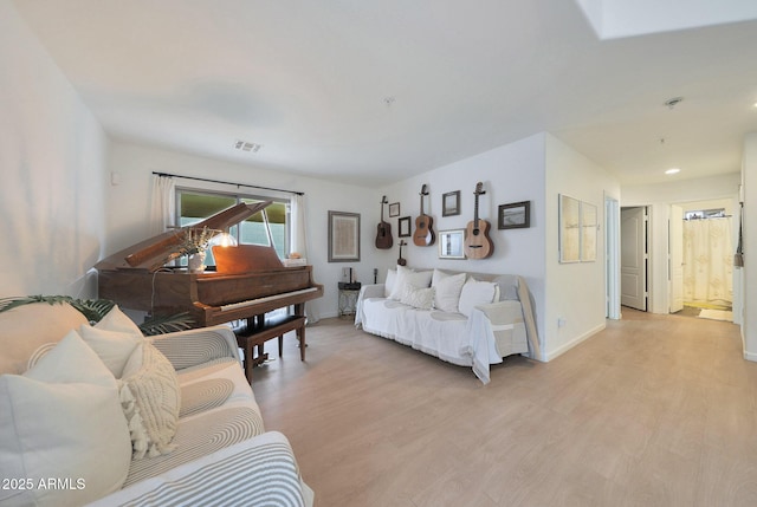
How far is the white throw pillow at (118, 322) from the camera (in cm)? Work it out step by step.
Edge pixels: (113, 306), (143, 336)
Actual size ≈ 19.4 cm
Size in pixels = √((143 - 113)² + (336 - 306)²) = 42 px
Focal length ≈ 280 px
Distance = focal length · actual size / size in pixels = 280 · 19.4 / 42 = 129.3 cm
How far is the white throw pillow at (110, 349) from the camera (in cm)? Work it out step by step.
Edge pixels: (78, 329), (128, 359)
Actual size ≈ 21.7 cm
Size in pixels = √((128 - 78)² + (359 - 329)²) = 58 px
Distance = focal length · actual size / size in pixels = 280 · 21.7 / 58 = 104.8 cm
